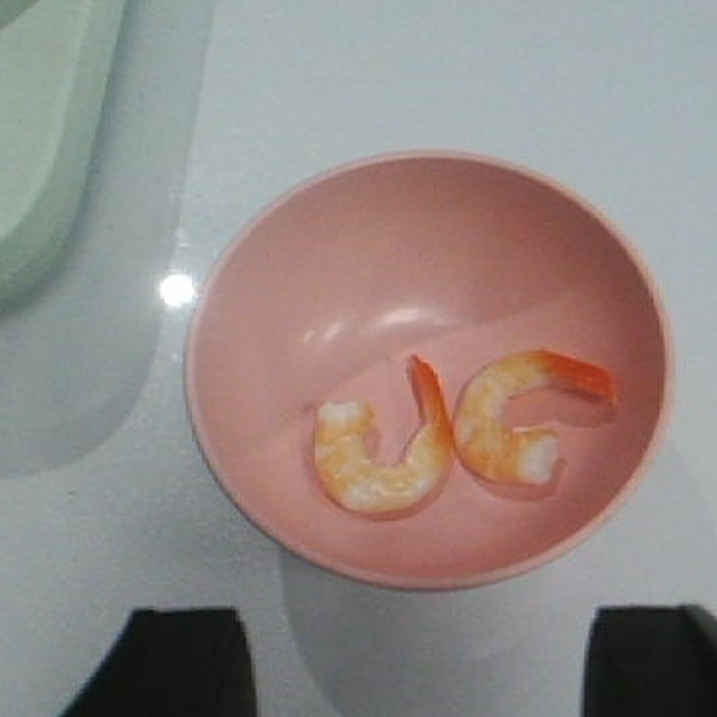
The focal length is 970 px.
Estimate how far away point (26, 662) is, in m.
0.30
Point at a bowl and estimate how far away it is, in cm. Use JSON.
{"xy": [448, 258], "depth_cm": 32.4}
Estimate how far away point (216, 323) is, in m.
0.28
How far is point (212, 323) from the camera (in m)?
0.28
